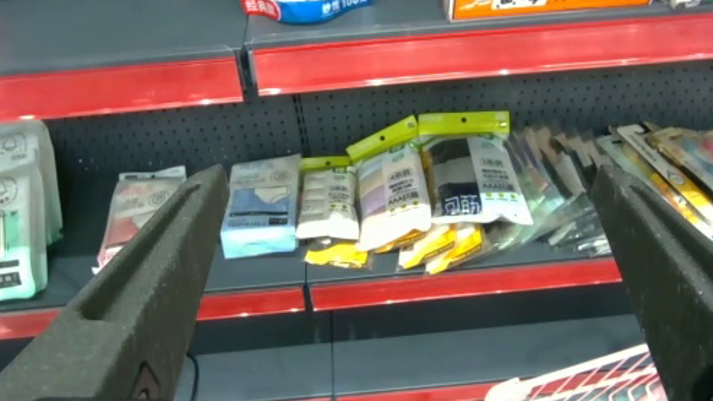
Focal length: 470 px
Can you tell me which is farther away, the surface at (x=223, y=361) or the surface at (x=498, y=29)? The surface at (x=223, y=361)
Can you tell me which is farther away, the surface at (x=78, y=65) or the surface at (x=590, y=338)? The surface at (x=590, y=338)
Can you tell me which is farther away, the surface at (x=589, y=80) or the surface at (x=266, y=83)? The surface at (x=589, y=80)
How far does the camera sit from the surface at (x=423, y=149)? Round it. 78 centimetres
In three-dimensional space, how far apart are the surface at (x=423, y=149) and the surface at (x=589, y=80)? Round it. 33 centimetres
